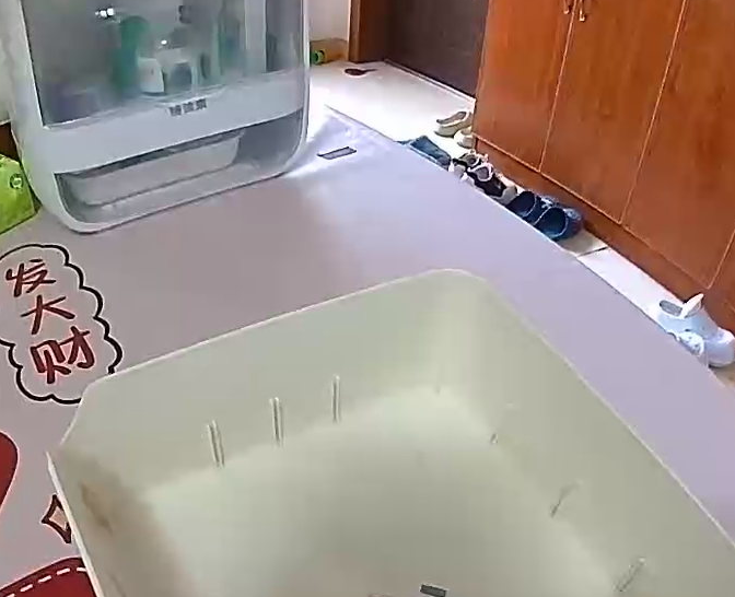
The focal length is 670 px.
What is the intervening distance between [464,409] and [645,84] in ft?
5.489

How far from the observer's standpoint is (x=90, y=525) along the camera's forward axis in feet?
0.880

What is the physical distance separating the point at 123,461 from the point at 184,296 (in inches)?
7.46

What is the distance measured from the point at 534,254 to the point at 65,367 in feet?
1.273

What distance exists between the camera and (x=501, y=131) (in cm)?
226.9

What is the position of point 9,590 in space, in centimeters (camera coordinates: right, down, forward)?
(-19.0, 14.3, 29.2)

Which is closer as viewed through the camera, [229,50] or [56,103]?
[56,103]

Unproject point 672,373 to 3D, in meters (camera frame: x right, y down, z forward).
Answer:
(0.228, 0.045, 0.469)

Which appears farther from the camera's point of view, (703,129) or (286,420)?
(703,129)

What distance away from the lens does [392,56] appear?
3370mm

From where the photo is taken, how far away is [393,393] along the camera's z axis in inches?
16.08

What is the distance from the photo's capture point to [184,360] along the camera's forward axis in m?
0.315

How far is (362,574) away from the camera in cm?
31.7

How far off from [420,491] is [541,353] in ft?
0.335

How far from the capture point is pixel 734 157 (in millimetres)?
1583

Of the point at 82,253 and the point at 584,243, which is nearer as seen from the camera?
the point at 82,253

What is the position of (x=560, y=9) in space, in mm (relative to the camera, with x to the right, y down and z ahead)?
(581, -923, 1886)

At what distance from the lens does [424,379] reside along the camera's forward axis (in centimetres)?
41.4

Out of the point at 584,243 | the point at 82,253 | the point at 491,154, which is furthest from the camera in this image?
the point at 491,154

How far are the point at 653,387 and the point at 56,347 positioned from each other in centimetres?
42.7

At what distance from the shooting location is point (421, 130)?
2.630 metres

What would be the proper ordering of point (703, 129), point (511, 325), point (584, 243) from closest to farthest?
point (511, 325) < point (703, 129) < point (584, 243)

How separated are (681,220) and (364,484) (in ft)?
5.630
